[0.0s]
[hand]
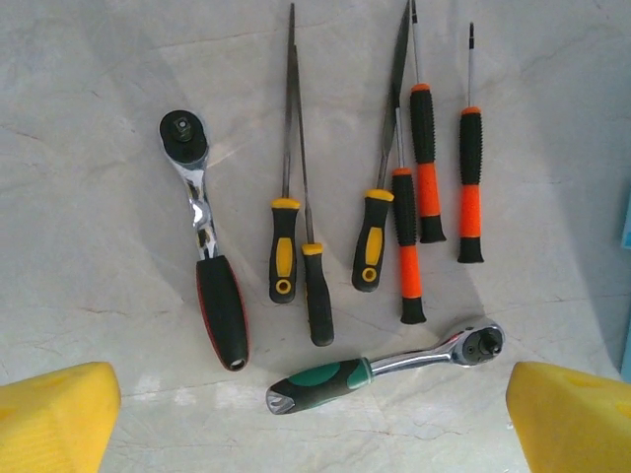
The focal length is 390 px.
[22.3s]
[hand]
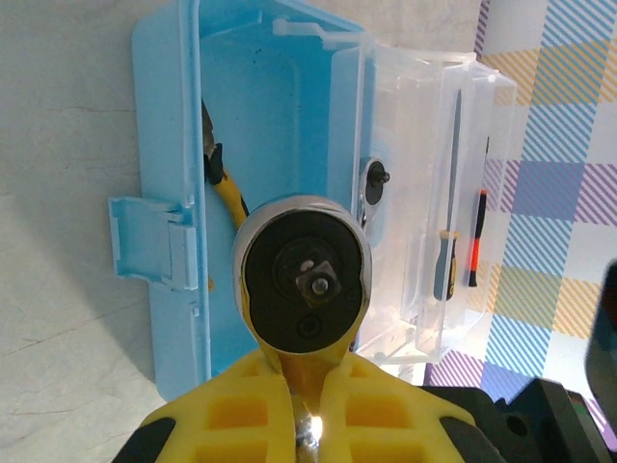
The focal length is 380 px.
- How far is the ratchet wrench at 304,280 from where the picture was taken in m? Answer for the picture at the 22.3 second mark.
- Approx. 0.075m.
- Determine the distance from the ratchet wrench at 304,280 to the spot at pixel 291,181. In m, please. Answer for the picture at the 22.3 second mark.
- Approx. 0.259m.
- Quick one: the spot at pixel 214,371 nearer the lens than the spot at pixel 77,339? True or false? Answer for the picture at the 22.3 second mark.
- False.
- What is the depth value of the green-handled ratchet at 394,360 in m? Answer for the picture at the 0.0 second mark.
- Approx. 0.245m.
